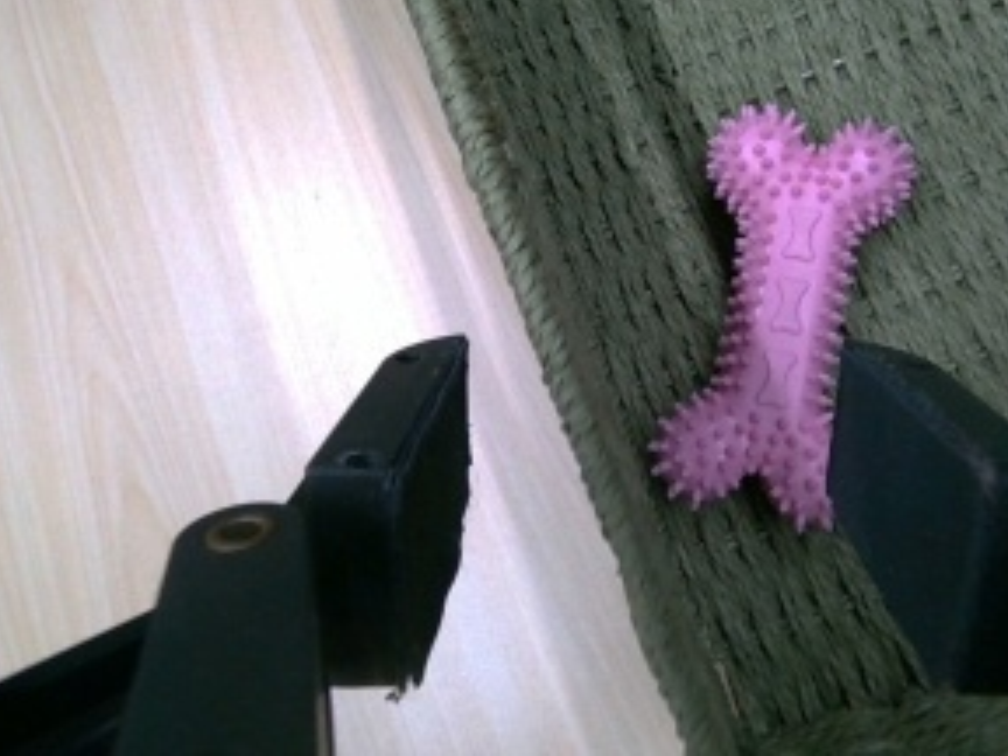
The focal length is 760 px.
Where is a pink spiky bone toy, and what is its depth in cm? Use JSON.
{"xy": [782, 320], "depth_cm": 20.9}
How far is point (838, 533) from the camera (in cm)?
22.7
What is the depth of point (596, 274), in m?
0.248
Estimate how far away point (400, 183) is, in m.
0.266
